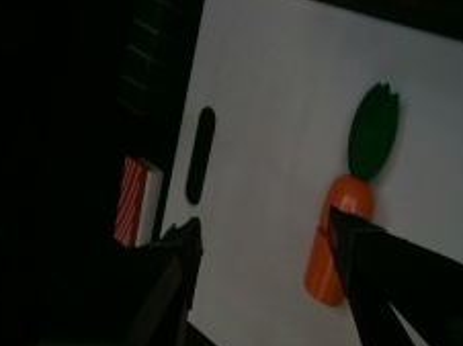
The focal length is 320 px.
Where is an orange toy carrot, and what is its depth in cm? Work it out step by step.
Location: (373, 125)
Endpoints: (332, 186), (374, 200)
Apparent span = √((374 - 332)² + (200 - 186)²) = 44 px
Actual span ≈ 3.3 cm
Depth = focal length × actual span / apparent span = 320 × 3.3 / 44 = 24.0 cm
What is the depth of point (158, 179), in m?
0.364
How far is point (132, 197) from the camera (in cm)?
36.9
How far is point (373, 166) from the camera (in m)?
0.246
